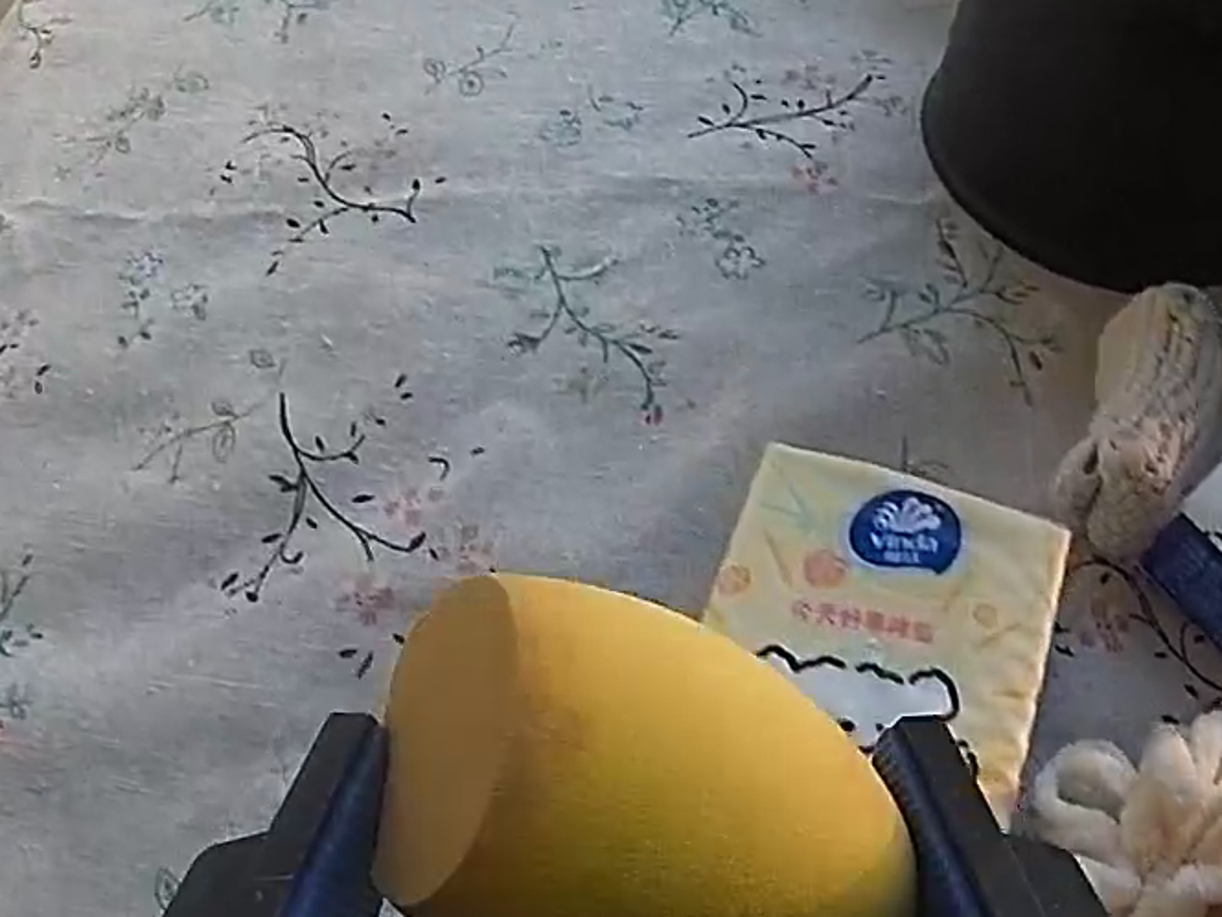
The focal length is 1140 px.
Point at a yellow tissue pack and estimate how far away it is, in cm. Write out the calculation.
Position in the image: (899, 597)
Edge pixels: (720, 569), (1042, 676)
Size in pixels = √((1042 - 720)² + (676 - 569)²) = 339 px
Physical size ≈ 5.2 cm
Distance = focal length × physical size / size in pixels = 1140 × 5.2 / 339 = 17.5 cm
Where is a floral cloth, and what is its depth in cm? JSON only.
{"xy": [438, 157], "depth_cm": 25.2}
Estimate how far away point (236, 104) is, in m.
0.266
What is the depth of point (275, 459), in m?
0.210
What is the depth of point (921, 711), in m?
0.158
